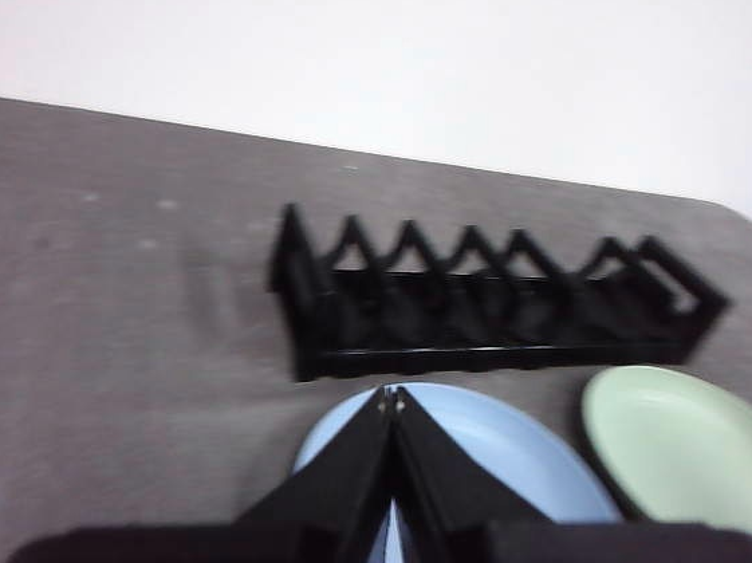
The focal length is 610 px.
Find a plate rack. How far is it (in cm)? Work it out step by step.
Position in the image: (488, 313)
Endpoints: (272, 290), (709, 330)
Size in pixels = sqrt((709 - 272)^2 + (330 - 290)^2) = 439 px
Real size ≈ 40.6 cm
Distance from the camera = focal length * real size / size in pixels = 610 * 40.6 / 439 = 56.4 cm
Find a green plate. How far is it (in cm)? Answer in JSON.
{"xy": [703, 453], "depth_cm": 48.9}
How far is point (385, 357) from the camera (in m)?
0.452
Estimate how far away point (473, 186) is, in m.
0.830
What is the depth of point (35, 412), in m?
0.346
